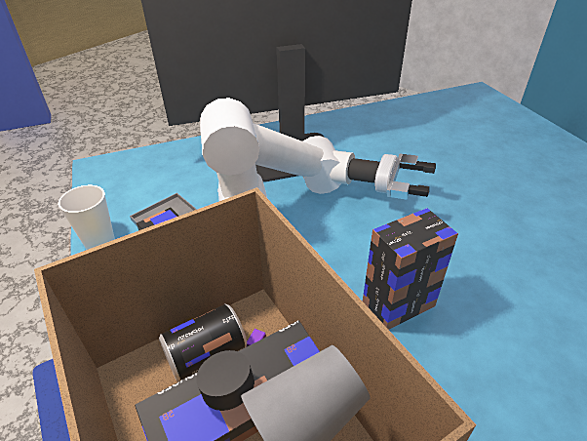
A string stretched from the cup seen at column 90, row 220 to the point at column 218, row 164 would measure twenty-eight centimetres.
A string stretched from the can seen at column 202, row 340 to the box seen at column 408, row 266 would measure thirty-one centimetres.
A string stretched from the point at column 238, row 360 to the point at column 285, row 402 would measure nine centimetres.
